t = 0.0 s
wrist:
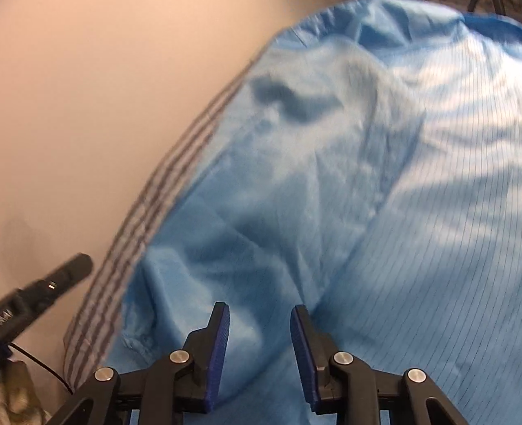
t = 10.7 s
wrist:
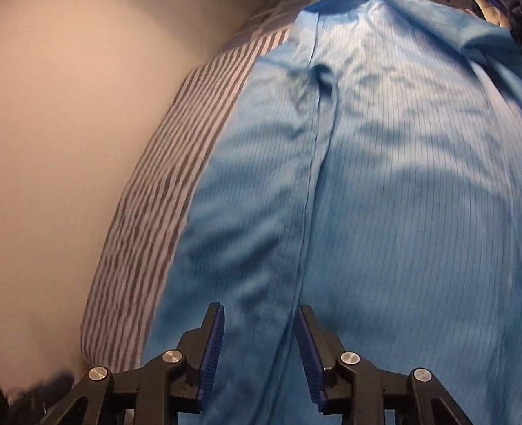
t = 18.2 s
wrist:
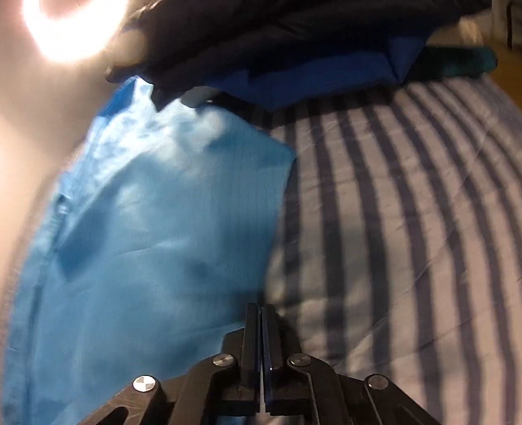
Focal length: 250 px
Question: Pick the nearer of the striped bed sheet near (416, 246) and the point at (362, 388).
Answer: The closer one is the point at (362, 388).

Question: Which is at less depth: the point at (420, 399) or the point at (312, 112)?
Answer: Going with the point at (420, 399).

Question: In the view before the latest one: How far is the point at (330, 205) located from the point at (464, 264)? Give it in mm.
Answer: About 106 millimetres apart.

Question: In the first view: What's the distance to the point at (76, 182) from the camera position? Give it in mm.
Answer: It's about 274 millimetres away.

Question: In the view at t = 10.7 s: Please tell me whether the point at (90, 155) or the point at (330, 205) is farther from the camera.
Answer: It would be the point at (90, 155).

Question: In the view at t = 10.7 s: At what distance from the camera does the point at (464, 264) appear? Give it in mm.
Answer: 117 millimetres from the camera.

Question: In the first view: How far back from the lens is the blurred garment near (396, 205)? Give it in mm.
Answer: 172 millimetres or so.

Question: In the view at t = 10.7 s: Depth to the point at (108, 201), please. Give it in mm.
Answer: 507 millimetres.

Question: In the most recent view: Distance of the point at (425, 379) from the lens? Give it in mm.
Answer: Maybe 78 millimetres.

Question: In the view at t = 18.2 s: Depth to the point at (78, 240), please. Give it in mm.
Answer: I'd estimate 235 millimetres.

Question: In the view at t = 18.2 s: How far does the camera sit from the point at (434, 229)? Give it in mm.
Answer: About 117 millimetres.

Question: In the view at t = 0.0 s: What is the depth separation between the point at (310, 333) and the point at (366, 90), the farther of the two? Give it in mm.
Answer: Just about 142 millimetres.

